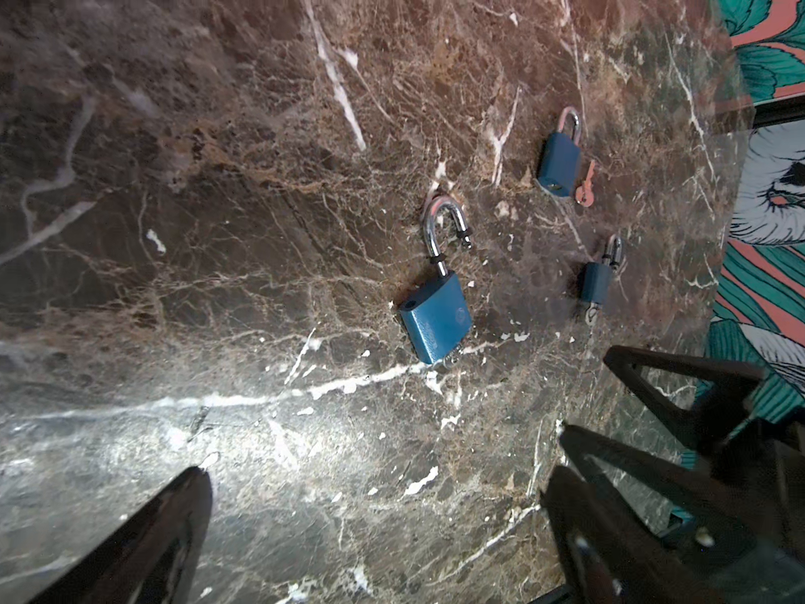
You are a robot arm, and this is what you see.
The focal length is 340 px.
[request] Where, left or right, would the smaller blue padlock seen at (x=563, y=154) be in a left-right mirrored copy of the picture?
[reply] left
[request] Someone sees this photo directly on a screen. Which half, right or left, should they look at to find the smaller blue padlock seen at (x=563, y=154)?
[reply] right
